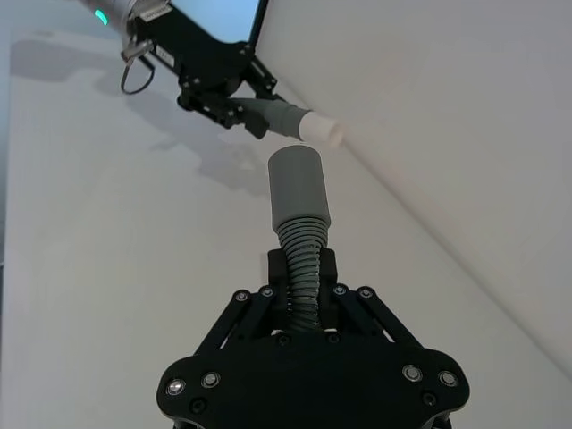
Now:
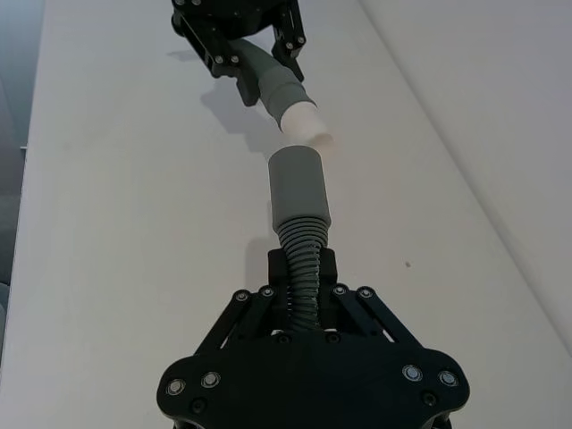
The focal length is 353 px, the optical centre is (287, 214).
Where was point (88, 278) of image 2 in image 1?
[54, 363]
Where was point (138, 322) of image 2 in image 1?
[111, 393]
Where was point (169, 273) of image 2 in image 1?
[135, 341]
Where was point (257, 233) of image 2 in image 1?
[213, 289]
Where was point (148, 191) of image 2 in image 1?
[104, 272]
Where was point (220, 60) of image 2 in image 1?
moved
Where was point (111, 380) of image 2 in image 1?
out of view
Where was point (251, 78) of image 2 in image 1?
moved
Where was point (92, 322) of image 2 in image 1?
[63, 404]
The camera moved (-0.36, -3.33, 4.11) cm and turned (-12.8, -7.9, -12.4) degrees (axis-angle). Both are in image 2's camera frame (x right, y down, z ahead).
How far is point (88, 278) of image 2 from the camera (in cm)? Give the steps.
Same point in image 1: (54, 363)
Lens distortion: small
With the camera's turn undone = (54, 363) rotated by (12.8, 7.9, 12.4) degrees = (113, 229)
Shift in y = 229 - 278 = -49 px
Pixels from centre = 229 - 214 = 15 px
Depth = (focal length * move down - pixels from centre * move ahead) / shift = (353 * (-3.33) - 15 * 4.11) / (-49) = (-1175.49 - 61.65) / (-49) = -1237.14 / (-49) = 25.2 cm
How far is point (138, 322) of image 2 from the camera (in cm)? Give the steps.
Same point in image 1: (111, 393)
Lens distortion: small
With the camera's turn undone = (111, 393) rotated by (12.8, 7.9, 12.4) degrees = (156, 265)
Shift in y = 265 - 322 = -57 px
Pixels from centre = 265 - 214 = 51 px
Depth = (focal length * move down - pixels from centre * move ahead) / shift = (353 * (-3.33) - 51 * 4.11) / (-57) = (-1175.49 - 209.61) / (-57) = -1385.1 / (-57) = 24.3 cm
